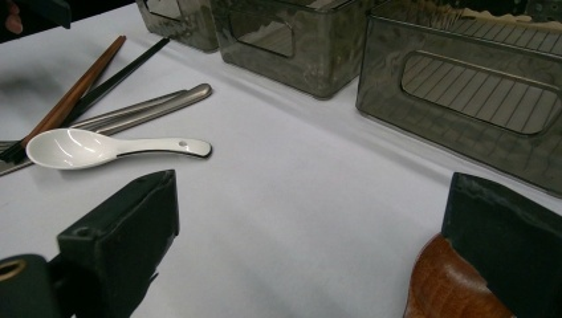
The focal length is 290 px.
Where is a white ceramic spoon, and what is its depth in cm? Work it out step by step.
Location: (80, 146)
Opposite edges: (25, 149), (211, 149)
Apparent size = 211 - 25 = 186 px
True size ≈ 13.4 cm
Depth = focal length · true size / apparent size = 290 · 13.4 / 186 = 20.9 cm
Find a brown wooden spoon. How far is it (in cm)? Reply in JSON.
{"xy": [451, 284], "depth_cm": 12.3}
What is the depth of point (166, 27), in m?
0.372
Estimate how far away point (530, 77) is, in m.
0.145
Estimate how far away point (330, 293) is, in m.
0.142
